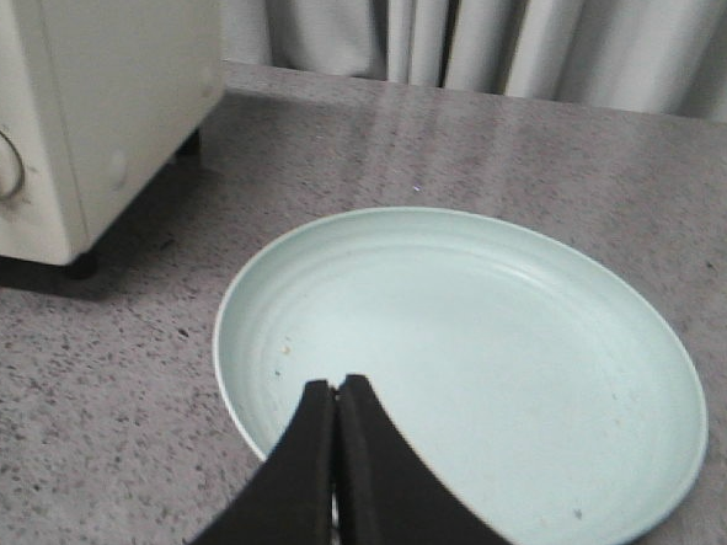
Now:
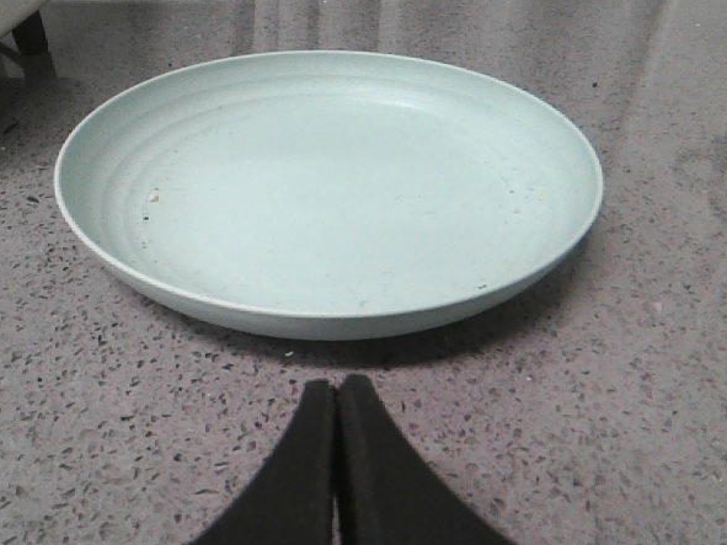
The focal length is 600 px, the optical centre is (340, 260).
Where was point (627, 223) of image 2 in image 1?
[724, 452]
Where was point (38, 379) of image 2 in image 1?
[183, 541]
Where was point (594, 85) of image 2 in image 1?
[708, 265]
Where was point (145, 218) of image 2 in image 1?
[277, 373]
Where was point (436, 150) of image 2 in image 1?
[544, 331]
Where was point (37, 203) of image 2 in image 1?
[187, 338]
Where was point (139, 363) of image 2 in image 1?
hidden
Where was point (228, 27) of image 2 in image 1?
[358, 141]
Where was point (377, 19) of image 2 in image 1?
[497, 146]
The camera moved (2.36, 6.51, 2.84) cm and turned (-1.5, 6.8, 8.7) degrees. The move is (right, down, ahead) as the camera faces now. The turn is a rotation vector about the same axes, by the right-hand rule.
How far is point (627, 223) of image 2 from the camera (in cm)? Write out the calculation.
In image 1: (724, 452)
Lens distortion: small
Corrected for the turn = (724, 452) rotated by (1.5, -6.8, -8.7) degrees = (649, 372)
Disparity in y = 372 - 223 = 149 px
Pixels from centre = 372 - 260 = 112 px
Depth = (focal length * move down - pixels from centre * move ahead) / disparity = (600 * 6.51 - 112 * 2.84) / 149 = (3906 - 318.08) / 149 = 3587.92 / 149 = 24.1 cm
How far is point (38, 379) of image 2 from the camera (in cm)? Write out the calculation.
In image 1: (183, 541)
Lens distortion: small
Corrected for the turn = (183, 541) rotated by (1.5, -6.8, -8.7) degrees = (152, 558)
Disparity in y = 558 - 379 = 179 px
Pixels from centre = 558 - 260 = 298 px
Depth = (focal length * move down - pixels from centre * move ahead) / disparity = (600 * 6.51 - 298 * 2.84) / 179 = (3906 - 846.32) / 179 = 3059.68 / 179 = 17.1 cm
